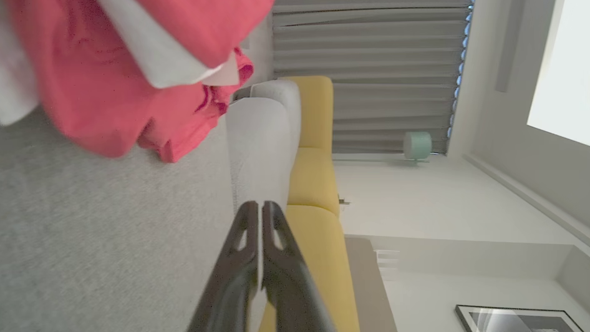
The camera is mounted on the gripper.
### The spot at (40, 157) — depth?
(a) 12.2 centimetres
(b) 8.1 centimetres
a

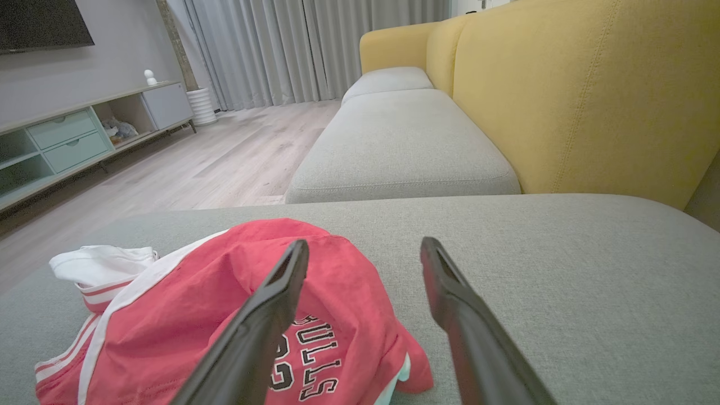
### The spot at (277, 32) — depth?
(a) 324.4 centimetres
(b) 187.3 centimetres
a

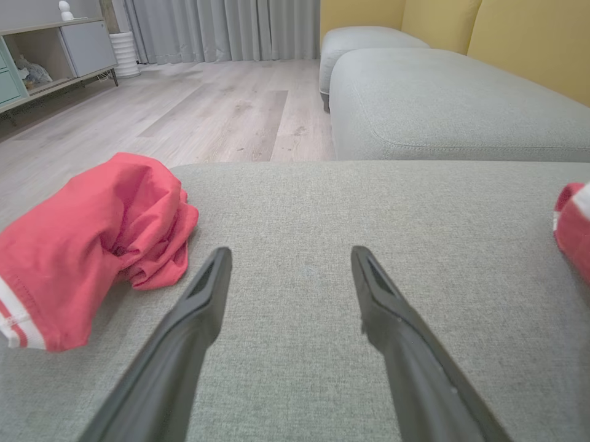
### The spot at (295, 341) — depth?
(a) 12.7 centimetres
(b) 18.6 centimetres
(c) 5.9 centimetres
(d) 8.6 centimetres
b

